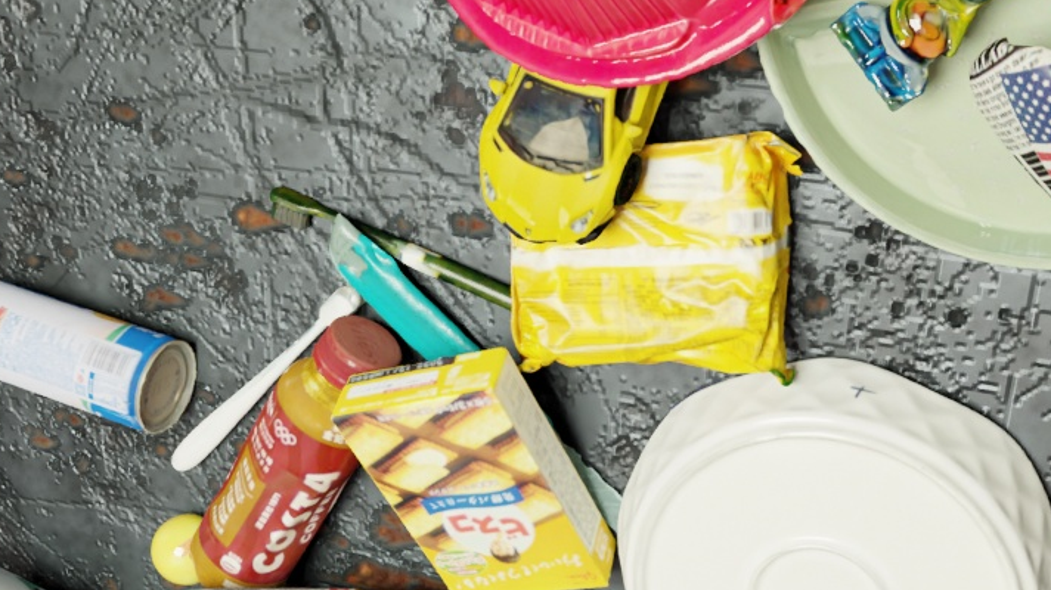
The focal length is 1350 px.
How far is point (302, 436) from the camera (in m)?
0.675
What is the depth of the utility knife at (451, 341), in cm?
66.3
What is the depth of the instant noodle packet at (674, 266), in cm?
58.9
